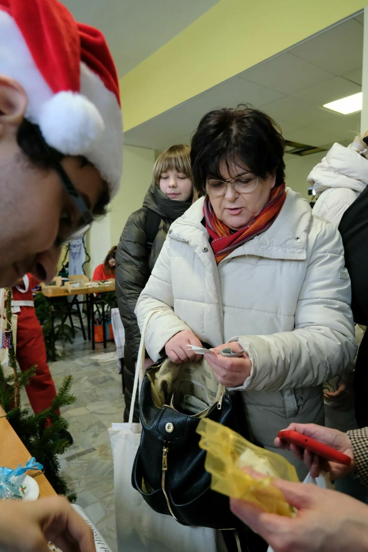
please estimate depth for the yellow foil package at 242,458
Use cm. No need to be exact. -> Roughly 56 cm.
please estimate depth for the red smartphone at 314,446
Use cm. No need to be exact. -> Roughly 70 cm.
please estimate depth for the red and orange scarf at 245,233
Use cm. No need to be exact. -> Roughly 105 cm.
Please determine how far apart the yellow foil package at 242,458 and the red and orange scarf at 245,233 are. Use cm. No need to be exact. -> Straight line: 61 cm.
